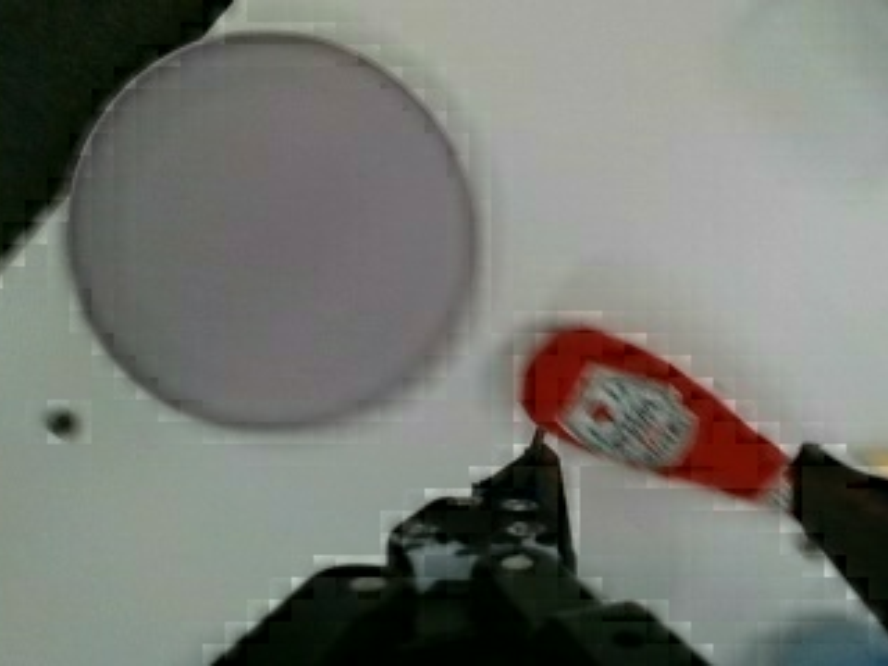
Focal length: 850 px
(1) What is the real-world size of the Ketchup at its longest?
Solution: It's about 16.4 cm long.
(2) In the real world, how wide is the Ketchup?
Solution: 6.4 cm wide.
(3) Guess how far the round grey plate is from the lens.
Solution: It's 50.1 cm away.
